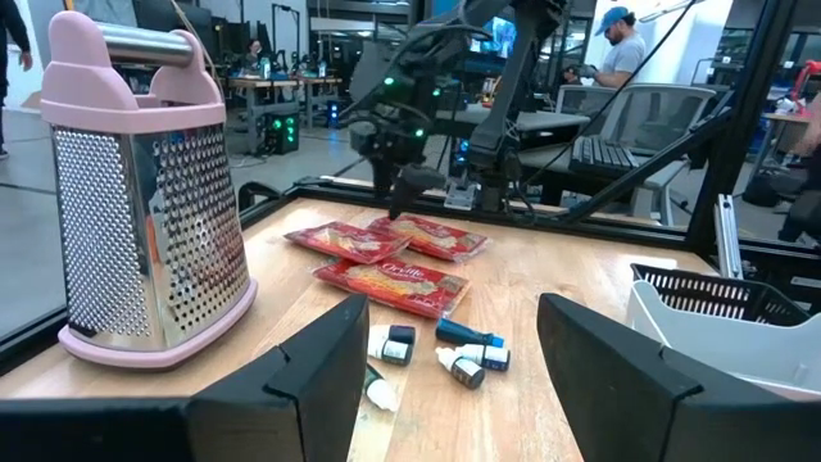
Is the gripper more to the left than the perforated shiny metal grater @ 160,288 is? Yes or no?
no
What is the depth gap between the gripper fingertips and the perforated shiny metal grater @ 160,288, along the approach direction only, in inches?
7.1
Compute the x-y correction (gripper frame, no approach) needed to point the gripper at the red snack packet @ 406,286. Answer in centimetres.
2.0 to the left, then 16.0 down
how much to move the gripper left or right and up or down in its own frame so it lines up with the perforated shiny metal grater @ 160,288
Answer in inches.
7.9 to the left, then 3.5 down
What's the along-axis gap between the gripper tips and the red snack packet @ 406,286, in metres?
0.327
